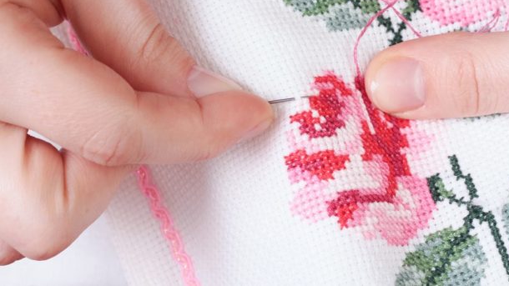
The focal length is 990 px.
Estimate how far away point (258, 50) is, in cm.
24.3
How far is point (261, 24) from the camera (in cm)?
24.5
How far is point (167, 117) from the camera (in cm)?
21.9
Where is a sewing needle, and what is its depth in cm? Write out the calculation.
Pixel: (285, 100)
Edges: (269, 102), (309, 96)
Apparent size = sqrt((309 - 269)^2 + (102 - 96)^2) = 40 px
Actual size ≈ 1.0 cm
Depth = focal length * actual size / apparent size = 990 * 1.0 / 40 = 24.8 cm
